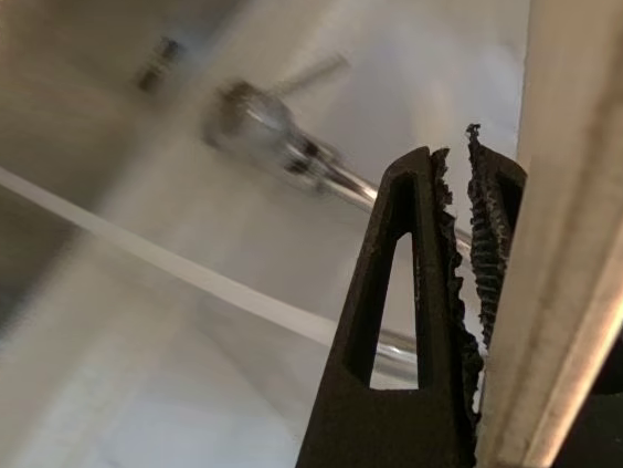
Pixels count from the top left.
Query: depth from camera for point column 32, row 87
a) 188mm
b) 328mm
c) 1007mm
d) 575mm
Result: d
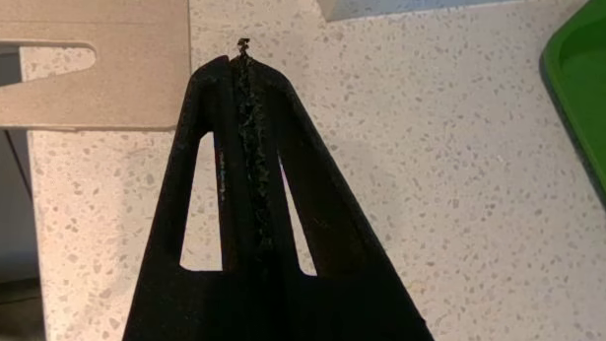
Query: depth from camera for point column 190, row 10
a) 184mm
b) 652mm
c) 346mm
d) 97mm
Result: c
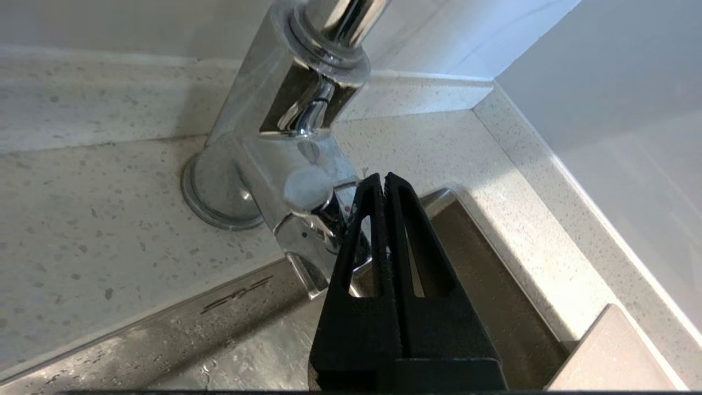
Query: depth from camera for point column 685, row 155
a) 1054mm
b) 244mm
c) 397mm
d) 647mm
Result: c
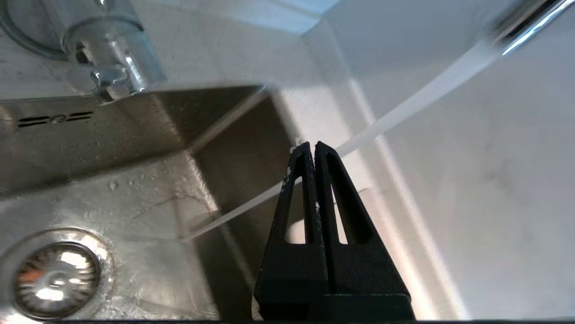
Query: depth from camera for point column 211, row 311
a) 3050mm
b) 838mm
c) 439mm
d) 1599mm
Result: c
